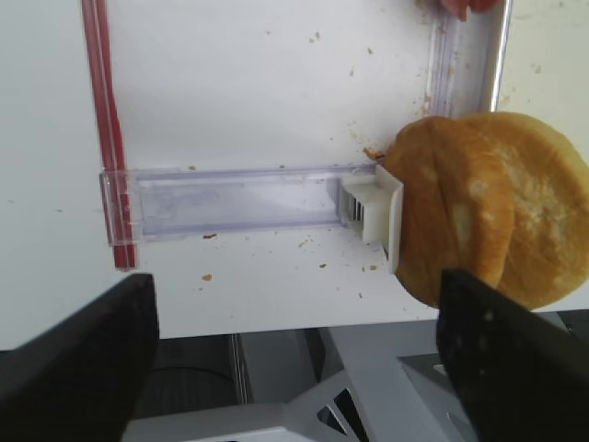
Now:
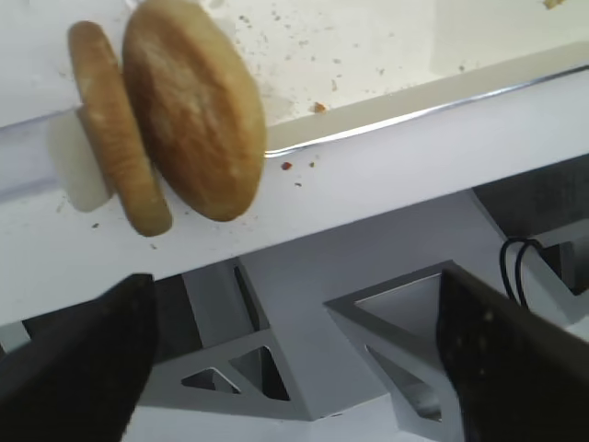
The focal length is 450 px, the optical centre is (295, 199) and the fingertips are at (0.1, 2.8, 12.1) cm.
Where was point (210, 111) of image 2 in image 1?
[558, 227]
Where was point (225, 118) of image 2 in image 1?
[576, 238]
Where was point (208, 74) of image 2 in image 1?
[578, 201]
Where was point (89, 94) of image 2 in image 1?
[485, 196]
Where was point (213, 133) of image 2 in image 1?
[550, 244]
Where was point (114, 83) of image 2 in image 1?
[510, 193]
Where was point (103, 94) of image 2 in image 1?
[500, 200]
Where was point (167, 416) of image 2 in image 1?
out of view
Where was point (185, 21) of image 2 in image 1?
[563, 150]
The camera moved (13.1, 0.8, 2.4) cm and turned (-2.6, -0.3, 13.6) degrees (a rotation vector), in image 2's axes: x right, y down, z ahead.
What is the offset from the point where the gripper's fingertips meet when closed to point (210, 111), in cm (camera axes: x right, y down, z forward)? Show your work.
Same point in image 1: (558, 227)
Lens distortion: small
With the camera's turn undone = (558, 227) rotated by (2.6, 0.3, -13.6) degrees = (558, 144)
Shift in x = 558 - 210 = 348 px
Pixels from centre = 558 - 295 = 263 px
Depth = (focal length * move right - pixels from centre * move ahead) / shift = (450 * 13.1 - 263 * 2.4) / 348 = (5895 - 631.2) / 348 = 5263.8 / 348 = 15.1 cm
Right of the camera = (x - centre x) * depth / focal length = (210 - 295) * 15.1 / 450 = -2.9 cm
Down from the camera = (y - centre y) * depth / focal length = (111 - 199) * 15.1 / 450 = -3.0 cm
From the fingertips = (right, down, depth) - fingertips = (-2.9, -3.0, 15.1) - (0.1, 2.8, 12.1) = (-3.0, -5.8, 3.0) cm
Between the fingers? no
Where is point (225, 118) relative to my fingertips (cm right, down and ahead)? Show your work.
Same point in image 1: (576, 238)
Lens distortion: small
With the camera's turn undone = (576, 238) rotated by (2.6, 0.3, -13.6) degrees = (578, 150)
Shift in x = 578 - 225 = 353 px
Pixels from centre = 578 - 295 = 283 px
Depth = (focal length * move right - pixels from centre * move ahead) / shift = (450 * 13.1 - 283 * 2.4) / 353 = (5895 - 679.2) / 353 = 5215.8 / 353 = 14.8 cm
Right of the camera = (x - centre x) * depth / focal length = (225 - 295) * 14.8 / 450 = -2.3 cm
Down from the camera = (y - centre y) * depth / focal length = (118 - 199) * 14.8 / 450 = -2.7 cm
From the fingertips = (right, down, depth) - fingertips = (-2.3, -2.7, 14.8) - (0.1, 2.8, 12.1) = (-2.4, -5.5, 2.7) cm
Between the fingers? no
